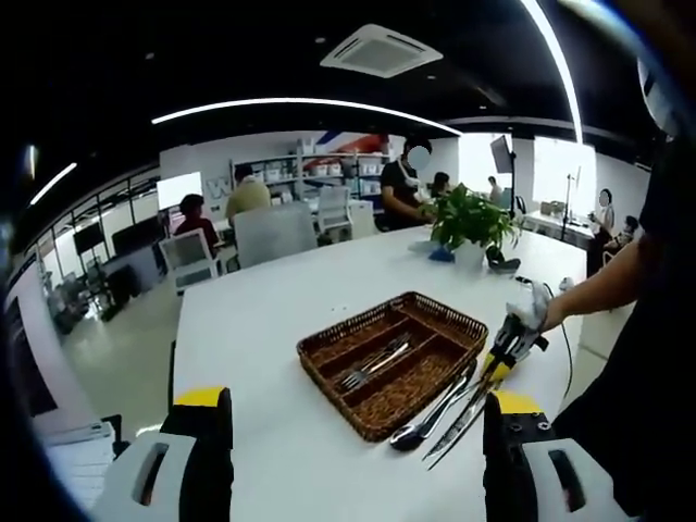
Pixel (464, 150) sits 463 centimetres from the camera.
The estimated depth of the spoon at (430, 419) from the camera is 32 centimetres.
Measured in 3D, the distance from the green potted plant at (470, 223) to pixel (404, 350) is 55 centimetres.
The green potted plant at (470, 223) lies at roughly 75 centimetres from the camera.
The photo places the long white counter at (272, 315) at a depth of 62 centimetres.
Comparing pixel (320, 345) and pixel (241, 196), the more distant object is pixel (241, 196).
Checking pixel (404, 350) against pixel (480, 164), the farther from the camera turns out to be pixel (480, 164).
Looking through the camera, pixel (462, 169) is about 483 centimetres away.
